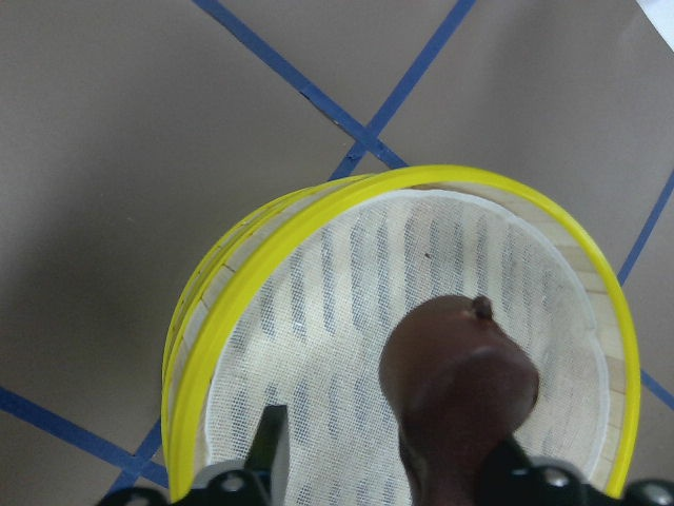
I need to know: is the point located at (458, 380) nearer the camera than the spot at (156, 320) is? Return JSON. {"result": true}
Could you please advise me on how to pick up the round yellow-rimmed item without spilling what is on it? Hold it by the rim, keeping it level.
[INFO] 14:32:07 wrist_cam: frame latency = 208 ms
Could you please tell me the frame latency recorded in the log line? 208 ms
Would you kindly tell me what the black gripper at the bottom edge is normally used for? Grasping and moving objects.
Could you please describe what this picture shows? A gripper is at a smooth, dark brown object above a round yellow-rimmed container with a white textured lining, on a grey surface marked with crossing blue lines.
